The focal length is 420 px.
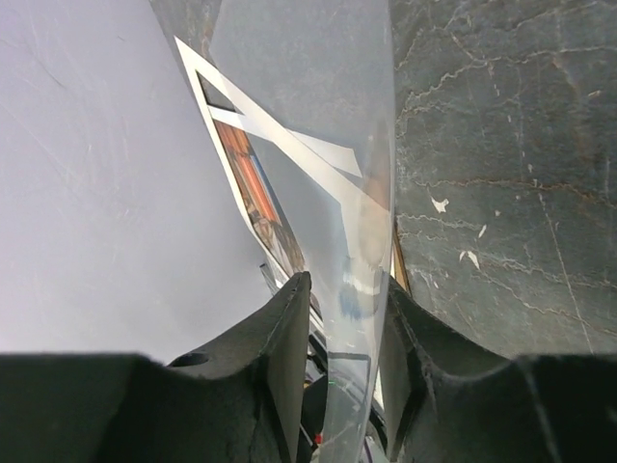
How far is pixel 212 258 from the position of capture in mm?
767

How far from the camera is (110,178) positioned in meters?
0.648

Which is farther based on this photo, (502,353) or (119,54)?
(119,54)

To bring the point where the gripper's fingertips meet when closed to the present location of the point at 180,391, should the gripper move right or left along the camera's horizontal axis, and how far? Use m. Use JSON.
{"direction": "left", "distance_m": 0.024}

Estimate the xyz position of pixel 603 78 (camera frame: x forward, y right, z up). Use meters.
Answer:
(0.084, 0.064, 0.033)

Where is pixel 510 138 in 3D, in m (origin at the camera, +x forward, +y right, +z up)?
(0.115, 0.058, 0.027)

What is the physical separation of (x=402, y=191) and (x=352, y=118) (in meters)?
0.043

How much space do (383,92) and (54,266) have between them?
654 mm

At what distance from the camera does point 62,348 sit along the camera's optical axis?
2.331 feet

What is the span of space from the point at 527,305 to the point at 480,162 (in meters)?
0.055

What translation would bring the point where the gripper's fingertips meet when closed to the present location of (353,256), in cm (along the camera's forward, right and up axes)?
(13.4, 1.9, 0.0)

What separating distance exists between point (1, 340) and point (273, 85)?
645 mm

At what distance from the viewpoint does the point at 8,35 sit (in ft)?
1.774

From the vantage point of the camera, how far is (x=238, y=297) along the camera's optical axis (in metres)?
0.821

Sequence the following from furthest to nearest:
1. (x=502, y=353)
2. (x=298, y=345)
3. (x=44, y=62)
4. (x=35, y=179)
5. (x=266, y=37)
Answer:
1. (x=35, y=179)
2. (x=44, y=62)
3. (x=266, y=37)
4. (x=502, y=353)
5. (x=298, y=345)

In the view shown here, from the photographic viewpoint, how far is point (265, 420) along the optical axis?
0.213ft

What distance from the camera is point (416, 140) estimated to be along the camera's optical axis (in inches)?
6.16

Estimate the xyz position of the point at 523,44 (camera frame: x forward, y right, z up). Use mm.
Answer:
(98, 53, 46)

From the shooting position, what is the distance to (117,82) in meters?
0.604

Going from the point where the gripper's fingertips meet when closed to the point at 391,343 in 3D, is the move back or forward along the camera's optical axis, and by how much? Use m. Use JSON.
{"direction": "back", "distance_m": 0.061}

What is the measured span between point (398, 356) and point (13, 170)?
66.8 cm

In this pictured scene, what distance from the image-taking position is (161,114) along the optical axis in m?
0.643

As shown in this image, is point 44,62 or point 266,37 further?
point 44,62

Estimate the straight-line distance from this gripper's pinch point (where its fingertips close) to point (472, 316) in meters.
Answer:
0.072

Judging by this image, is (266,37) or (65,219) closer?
(266,37)

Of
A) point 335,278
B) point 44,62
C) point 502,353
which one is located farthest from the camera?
point 44,62

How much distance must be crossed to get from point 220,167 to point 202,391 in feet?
2.252
